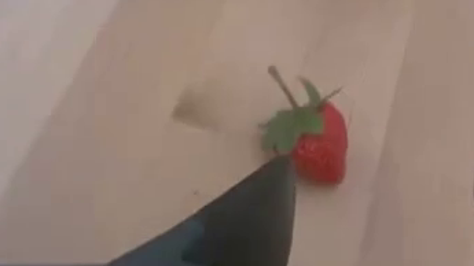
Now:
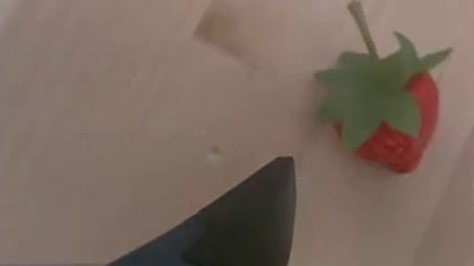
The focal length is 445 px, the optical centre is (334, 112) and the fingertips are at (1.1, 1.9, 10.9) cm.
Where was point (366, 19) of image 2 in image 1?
[280, 74]
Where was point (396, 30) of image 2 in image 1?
[300, 76]
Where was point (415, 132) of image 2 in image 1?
[330, 142]
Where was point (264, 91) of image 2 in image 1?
[224, 144]
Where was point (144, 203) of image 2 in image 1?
[145, 237]
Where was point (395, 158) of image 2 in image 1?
[321, 166]
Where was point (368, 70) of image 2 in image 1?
[292, 113]
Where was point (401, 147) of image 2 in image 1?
[325, 158]
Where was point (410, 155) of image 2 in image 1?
[335, 168]
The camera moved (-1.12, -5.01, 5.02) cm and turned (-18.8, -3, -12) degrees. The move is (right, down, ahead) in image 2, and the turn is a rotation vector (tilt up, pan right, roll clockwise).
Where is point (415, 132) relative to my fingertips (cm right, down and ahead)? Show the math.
Same point in image 1: (330, 142)
Lens distortion: small
Without the rotation = (330, 142) rotated by (18.8, 3, 12) degrees = (363, -5)
Shift in y = -5 - 132 = -137 px
Pixels from centre = -5 - 112 = -117 px
Depth = (focal length * move down - pixels from centre * move ahead) / shift = (445 * (-5.01) - (-117) * 5.02) / (-137) = (-2229.45 - (-587.34)) / (-137) = -1642.11 / (-137) = 12.0 cm
Right of the camera = (x - centre x) * depth / focal length = (415 - 334) * 12.0 / 445 = 2.2 cm
Down from the camera = (y - centre y) * depth / focal length = (132 - 112) * 12.0 / 445 = 0.5 cm
Offset = (right, down, depth) - fingertips = (2.2, 0.5, 12.0) - (1.1, 1.9, 10.9) = (1.1, -1.4, 1.1) cm
Between the fingers? maybe
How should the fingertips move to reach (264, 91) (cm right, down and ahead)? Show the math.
Same point in image 1: (224, 144)
Lens distortion: small
Without the rotation = (224, 144) rotated by (18.8, 3, 12) degrees = (256, -25)
Shift in y = -25 - 91 = -116 px
Pixels from centre = -25 - 112 = -137 px
Depth = (focal length * move down - pixels from centre * move ahead) / shift = (445 * (-5.01) - (-137) * 5.02) / (-116) = (-2229.45 - (-687.74)) / (-116) = -1541.71 / (-116) = 13.3 cm
Right of the camera = (x - centre x) * depth / focal length = (264 - 334) * 13.3 / 445 = -2.1 cm
Down from the camera = (y - centre y) * depth / focal length = (91 - 112) * 13.3 / 445 = -0.6 cm
Offset = (right, down, depth) - fingertips = (-2.1, -0.6, 13.3) - (1.1, 1.9, 10.9) = (-3.2, -2.5, 2.4) cm
Between the fingers? no
